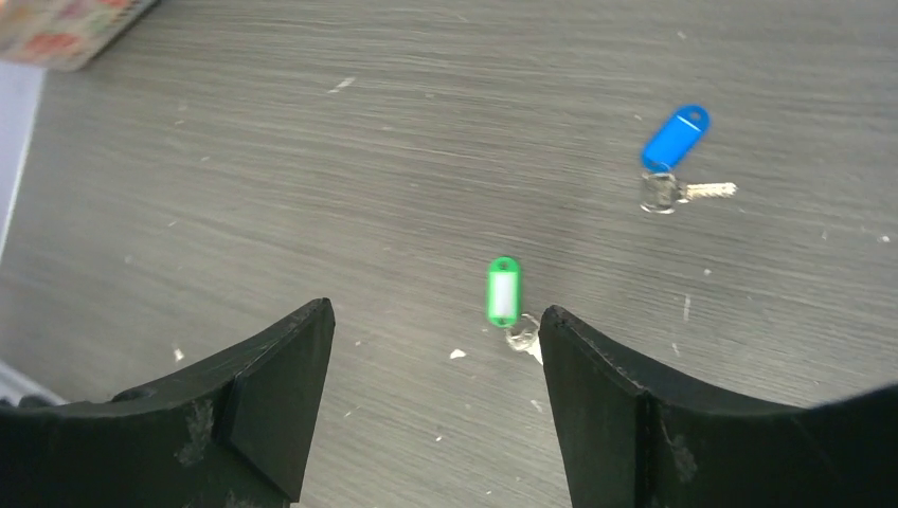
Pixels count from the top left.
### With x set to the green-tagged key @ (503, 275)'s center column, would img[:, x:] contain the blue tag @ (687, 126)'s center?
Yes.

### In pixel coordinates, is x of the green-tagged key @ (503, 275) minus x of the blue tag @ (687, 126) negative or positive?
Negative.

### Moving your eyes upward from the bottom of the picture, which do you hit first: the blue tag @ (687, 126) or the green-tagged key @ (503, 275)?
The green-tagged key.

